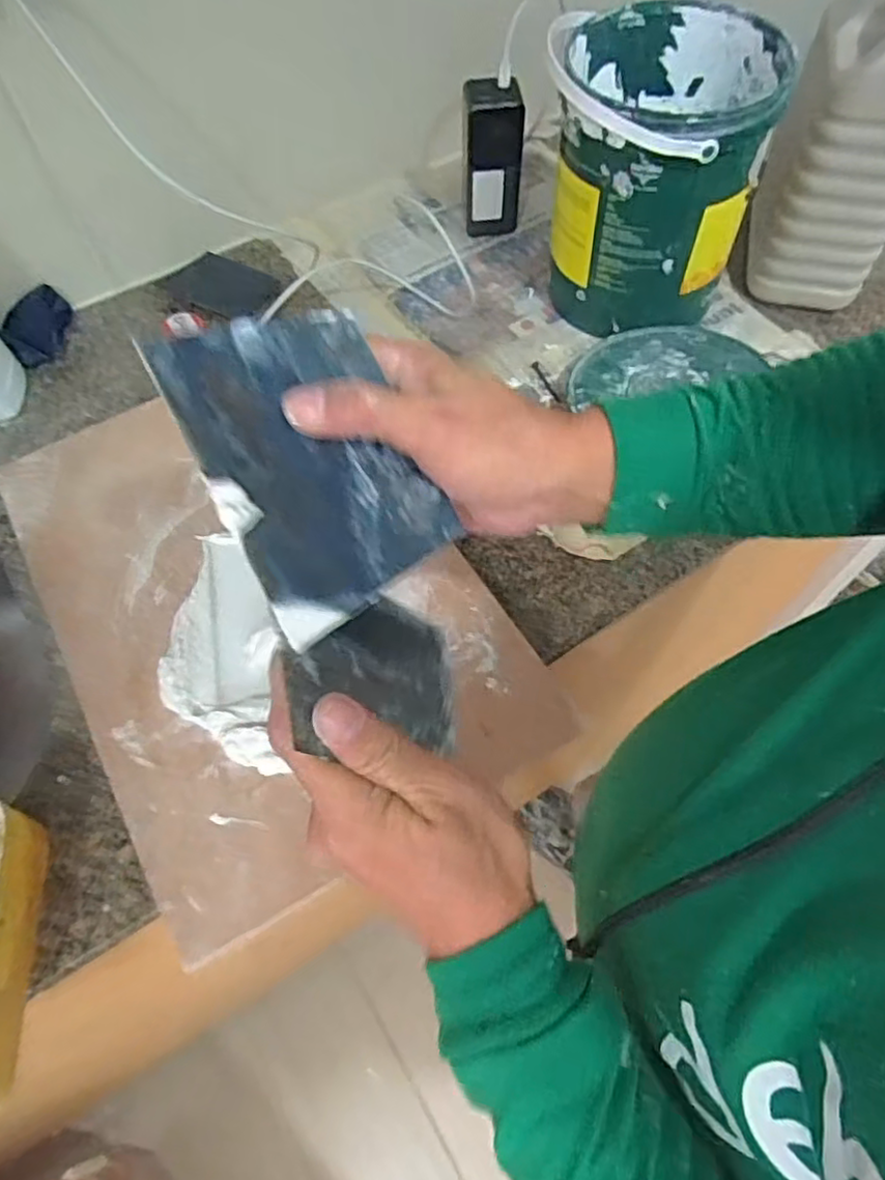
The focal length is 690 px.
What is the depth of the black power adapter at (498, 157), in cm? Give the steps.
Edge pixels: (492, 77), (496, 237)
Real size ≈ 16.1 cm
Apparent size = sqrt((496 - 492)^2 + (237 - 77)^2) = 160 px
Depth = focal length * real size / apparent size = 690 * 16.1 / 160 = 69.4 cm
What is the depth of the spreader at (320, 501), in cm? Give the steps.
Edge pixels: (228, 323), (374, 604)
Real size ≈ 14.0 cm
Apparent size = sqrt((374 - 228)^2 + (604 - 323)^2) = 317 px
Depth = focal length * real size / apparent size = 690 * 14.0 / 317 = 30.5 cm
